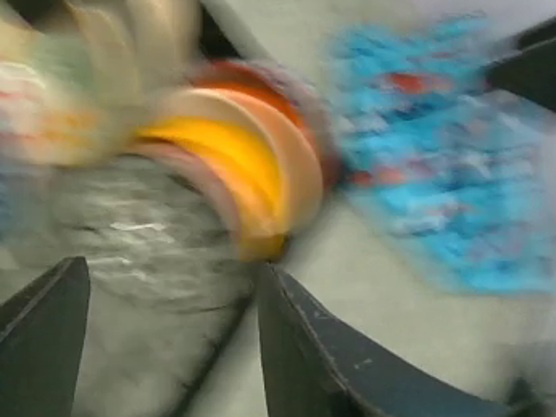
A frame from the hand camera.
Say the depth of pixel (329,16). In metres, please.
0.659 metres
Guess how far pixel (416,87) is from the lens. In metres, please.
0.675 metres
Estimate depth: pixel (366,346). In metres, please.
0.097 metres
